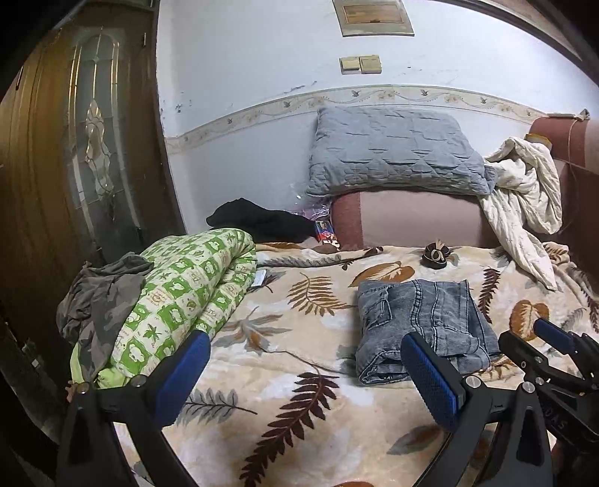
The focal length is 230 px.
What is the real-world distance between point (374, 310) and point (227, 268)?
1.176 ft

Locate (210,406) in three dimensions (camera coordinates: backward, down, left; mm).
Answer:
(-266, 206, 133)

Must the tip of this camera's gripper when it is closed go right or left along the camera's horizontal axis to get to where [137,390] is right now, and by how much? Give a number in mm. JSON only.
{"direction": "left", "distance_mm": 60}

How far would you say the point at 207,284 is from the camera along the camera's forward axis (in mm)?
408

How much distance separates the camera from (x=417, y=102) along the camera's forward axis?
68.7cm

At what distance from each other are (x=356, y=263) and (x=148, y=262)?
1.699 ft

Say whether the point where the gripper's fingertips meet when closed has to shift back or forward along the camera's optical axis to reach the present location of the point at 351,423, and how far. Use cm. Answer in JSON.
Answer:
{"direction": "forward", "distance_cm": 9.9}

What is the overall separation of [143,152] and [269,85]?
2.295 ft

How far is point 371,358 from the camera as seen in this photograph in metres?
0.253

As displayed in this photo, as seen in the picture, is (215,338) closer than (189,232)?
Yes

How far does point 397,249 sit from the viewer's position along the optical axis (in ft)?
2.093

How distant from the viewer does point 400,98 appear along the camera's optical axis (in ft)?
2.300

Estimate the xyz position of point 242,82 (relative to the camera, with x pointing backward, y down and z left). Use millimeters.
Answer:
(-819, -863, 290)

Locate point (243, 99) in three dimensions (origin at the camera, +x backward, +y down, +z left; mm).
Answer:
(-860, -777, 280)

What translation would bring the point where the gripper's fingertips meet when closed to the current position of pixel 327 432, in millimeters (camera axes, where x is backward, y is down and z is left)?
(-92, 170, -30)

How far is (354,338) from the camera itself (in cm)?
37.5

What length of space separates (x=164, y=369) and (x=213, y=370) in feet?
0.989

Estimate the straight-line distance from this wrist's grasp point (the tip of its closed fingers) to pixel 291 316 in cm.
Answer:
32.6

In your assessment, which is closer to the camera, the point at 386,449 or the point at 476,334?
the point at 386,449

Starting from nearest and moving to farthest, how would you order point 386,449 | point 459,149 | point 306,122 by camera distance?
1. point 386,449
2. point 459,149
3. point 306,122

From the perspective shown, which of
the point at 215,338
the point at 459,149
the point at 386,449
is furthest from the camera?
the point at 459,149

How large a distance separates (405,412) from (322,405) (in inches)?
4.39

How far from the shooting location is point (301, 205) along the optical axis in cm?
80.0

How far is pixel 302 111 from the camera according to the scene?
0.837 meters

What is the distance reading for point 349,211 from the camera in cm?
71.8

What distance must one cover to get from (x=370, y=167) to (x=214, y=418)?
723 mm

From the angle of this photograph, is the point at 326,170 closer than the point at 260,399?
No
